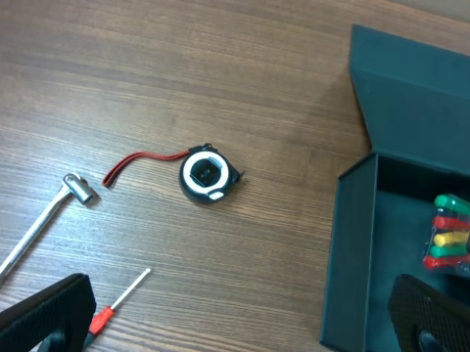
Operator: By how much should the gripper move forward to bring its tips level with the small red-handled screwdriver at (101,319) in centimetres? Use a full sentence.
Robot: The along-axis distance from the fingertips to the small red-handled screwdriver at (101,319) works out to 12.9 centimeters.
Operator: Right or left: which way to slide the gripper toward the small red-handled screwdriver at (101,319)? Use a full sentence.
Robot: To line up with the small red-handled screwdriver at (101,319), the gripper must shift left.
